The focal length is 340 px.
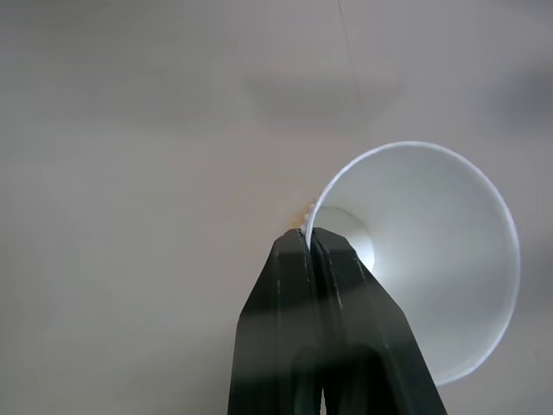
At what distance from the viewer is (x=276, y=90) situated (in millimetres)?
206

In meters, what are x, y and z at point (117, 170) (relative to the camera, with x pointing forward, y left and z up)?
(0.161, 0.074, 0.018)

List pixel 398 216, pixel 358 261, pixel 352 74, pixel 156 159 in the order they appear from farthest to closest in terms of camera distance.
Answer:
pixel 352 74, pixel 156 159, pixel 398 216, pixel 358 261

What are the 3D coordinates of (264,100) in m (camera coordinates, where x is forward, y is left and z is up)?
(0.202, 0.006, 0.063)

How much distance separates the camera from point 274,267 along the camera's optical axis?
7.2cm

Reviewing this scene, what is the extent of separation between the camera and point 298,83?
214 mm

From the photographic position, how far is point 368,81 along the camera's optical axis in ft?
0.801

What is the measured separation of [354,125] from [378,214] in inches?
4.25

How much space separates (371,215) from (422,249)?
0.087 ft

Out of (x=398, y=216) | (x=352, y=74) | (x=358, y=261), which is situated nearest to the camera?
(x=358, y=261)

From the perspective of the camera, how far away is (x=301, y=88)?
8.48 inches

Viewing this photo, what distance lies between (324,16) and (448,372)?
222 mm

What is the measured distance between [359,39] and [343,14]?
2.0 centimetres

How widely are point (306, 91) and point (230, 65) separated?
52 mm

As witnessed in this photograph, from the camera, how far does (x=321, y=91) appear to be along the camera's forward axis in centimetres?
22.3

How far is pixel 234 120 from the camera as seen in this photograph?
192 mm

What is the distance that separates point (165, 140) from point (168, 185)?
0.076 ft

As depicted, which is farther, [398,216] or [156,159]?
[156,159]

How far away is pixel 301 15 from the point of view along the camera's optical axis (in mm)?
219

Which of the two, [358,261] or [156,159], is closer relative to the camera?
[358,261]

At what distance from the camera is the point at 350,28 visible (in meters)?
0.239

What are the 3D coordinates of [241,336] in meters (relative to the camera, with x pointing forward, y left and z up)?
(0.062, 0.006, -0.023)
